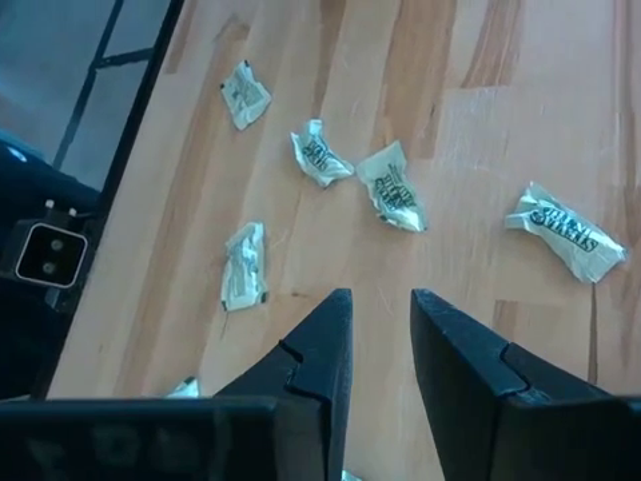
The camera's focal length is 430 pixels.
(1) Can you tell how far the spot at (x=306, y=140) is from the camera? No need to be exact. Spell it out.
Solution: Thirty centimetres.
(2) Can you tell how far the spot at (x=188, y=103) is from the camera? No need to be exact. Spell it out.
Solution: Thirty-eight centimetres.
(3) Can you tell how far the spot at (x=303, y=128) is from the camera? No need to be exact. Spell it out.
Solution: Thirty-one centimetres.
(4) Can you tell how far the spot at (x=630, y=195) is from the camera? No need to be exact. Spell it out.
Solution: Twenty centimetres.
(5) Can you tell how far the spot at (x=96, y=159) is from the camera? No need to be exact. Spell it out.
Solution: One hundred ninety-two centimetres.
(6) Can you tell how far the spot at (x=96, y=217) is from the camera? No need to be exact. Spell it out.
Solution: Thirty-eight centimetres.
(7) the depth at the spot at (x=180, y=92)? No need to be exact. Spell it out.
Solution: Thirty-nine centimetres.
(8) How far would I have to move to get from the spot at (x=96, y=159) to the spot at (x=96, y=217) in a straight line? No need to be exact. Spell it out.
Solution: One hundred seventy-four centimetres.
